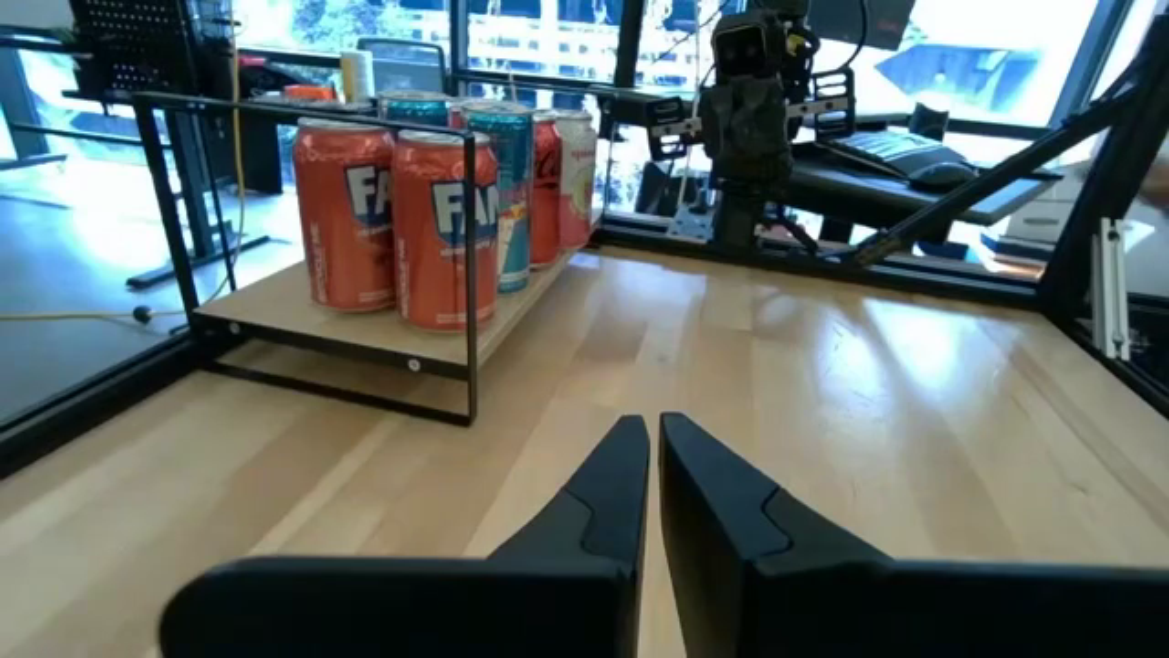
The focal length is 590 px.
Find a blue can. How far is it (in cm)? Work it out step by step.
Pixel: (404, 106)
Endpoints: (378, 104), (449, 110)
Span in pixels = √((449 − 378)² + (110 − 104)²) = 71 px
True span ≈ 5.0 cm
Distance = focal length × true span / span in pixels = 590 × 5.0 / 71 = 41.5 cm
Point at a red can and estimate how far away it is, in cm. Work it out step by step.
Pixel: (342, 154)
Endpoints: (344, 123), (344, 309)
Span in pixels = 309 − 123 = 186 px
True span ≈ 11.7 cm
Distance = focal length × true span / span in pixels = 590 × 11.7 / 186 = 37.1 cm
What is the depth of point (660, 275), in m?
0.655
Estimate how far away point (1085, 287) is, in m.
0.632
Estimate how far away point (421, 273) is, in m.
0.361
